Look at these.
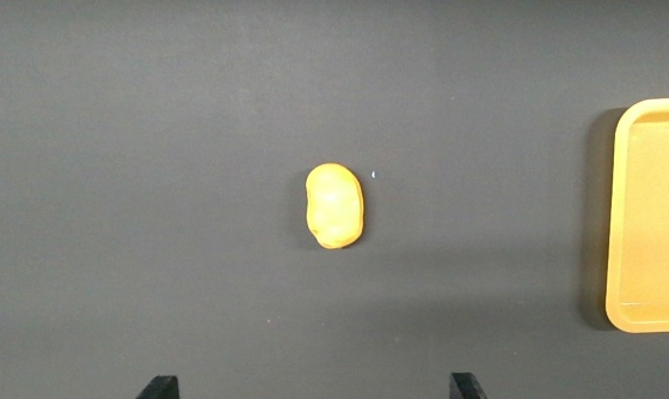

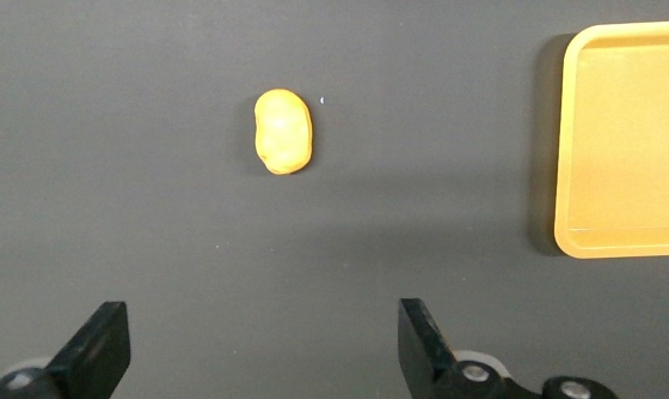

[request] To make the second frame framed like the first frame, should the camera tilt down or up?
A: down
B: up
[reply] B
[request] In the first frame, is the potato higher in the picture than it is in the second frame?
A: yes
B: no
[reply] B
